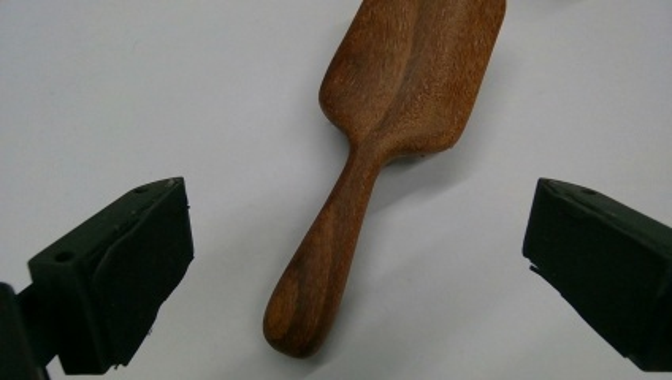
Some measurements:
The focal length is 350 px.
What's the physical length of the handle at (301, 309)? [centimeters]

Physically, the handle at (301, 309) is about 10.1 centimetres in length.

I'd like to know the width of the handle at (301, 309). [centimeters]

The span of the handle at (301, 309) from edge to edge is 2.4 centimetres.

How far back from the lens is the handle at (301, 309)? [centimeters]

The estimated depth of the handle at (301, 309) from the camera is 14.9 centimetres.

